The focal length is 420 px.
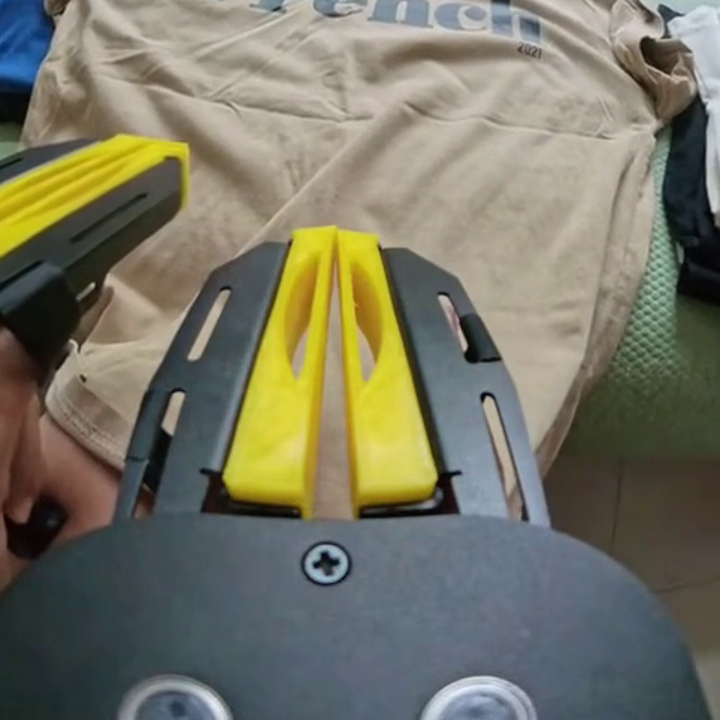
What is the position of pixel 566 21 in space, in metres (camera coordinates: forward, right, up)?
(0.341, 0.251, 0.370)

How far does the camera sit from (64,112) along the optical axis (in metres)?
0.281

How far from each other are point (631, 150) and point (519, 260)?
0.174 metres

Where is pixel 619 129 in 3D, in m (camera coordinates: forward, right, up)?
(0.312, 0.252, 0.201)

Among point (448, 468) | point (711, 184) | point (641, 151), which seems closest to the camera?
point (448, 468)

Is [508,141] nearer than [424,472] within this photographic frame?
No

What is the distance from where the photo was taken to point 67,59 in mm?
269

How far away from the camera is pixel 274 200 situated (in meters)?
0.295

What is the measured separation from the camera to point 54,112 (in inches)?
10.99

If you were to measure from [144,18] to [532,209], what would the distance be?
0.420 m

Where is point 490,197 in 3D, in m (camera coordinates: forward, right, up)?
(0.294, 0.102, 0.119)

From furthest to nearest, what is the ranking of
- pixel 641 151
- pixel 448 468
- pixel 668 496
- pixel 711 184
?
pixel 668 496, pixel 641 151, pixel 711 184, pixel 448 468

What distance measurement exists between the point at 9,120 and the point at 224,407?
0.493 metres

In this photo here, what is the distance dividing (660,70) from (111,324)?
0.587 m

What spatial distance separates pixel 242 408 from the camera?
0.075m

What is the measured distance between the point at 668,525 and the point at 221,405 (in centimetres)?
101.8

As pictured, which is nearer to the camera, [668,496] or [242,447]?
[242,447]

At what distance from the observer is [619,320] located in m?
0.279

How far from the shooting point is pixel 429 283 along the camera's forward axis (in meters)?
0.096

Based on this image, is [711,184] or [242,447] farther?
[711,184]

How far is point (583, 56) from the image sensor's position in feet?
1.088

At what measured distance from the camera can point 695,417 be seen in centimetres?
30.4

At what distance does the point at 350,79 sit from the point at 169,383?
35.8cm
